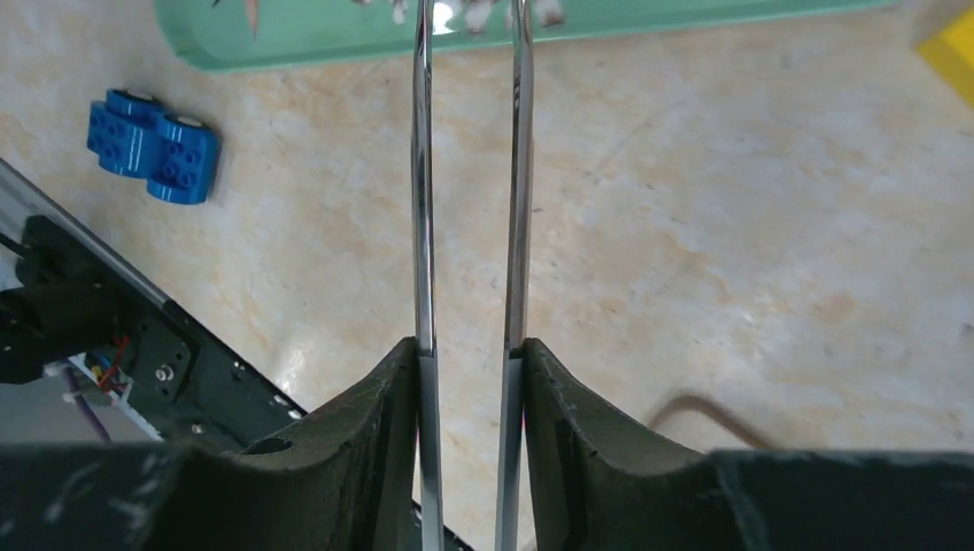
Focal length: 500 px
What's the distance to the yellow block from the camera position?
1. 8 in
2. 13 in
1
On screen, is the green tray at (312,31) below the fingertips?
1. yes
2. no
2
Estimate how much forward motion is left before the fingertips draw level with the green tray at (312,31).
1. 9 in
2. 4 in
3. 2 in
1
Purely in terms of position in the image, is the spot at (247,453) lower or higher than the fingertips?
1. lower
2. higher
1
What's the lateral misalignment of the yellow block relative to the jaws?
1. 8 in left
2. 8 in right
2
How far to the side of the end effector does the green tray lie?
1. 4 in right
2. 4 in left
2
